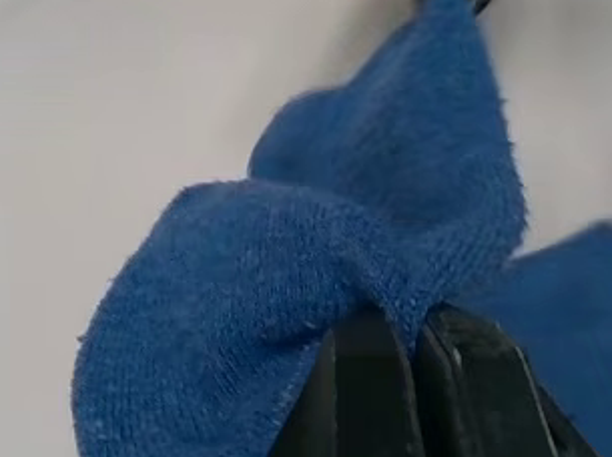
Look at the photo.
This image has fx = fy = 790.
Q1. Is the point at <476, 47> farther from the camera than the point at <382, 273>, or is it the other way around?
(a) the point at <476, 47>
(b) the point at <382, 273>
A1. (a)

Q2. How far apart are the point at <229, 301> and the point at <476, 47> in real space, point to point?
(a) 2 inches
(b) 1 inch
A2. (a)

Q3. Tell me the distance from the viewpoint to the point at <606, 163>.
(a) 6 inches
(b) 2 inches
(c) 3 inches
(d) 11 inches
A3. (d)

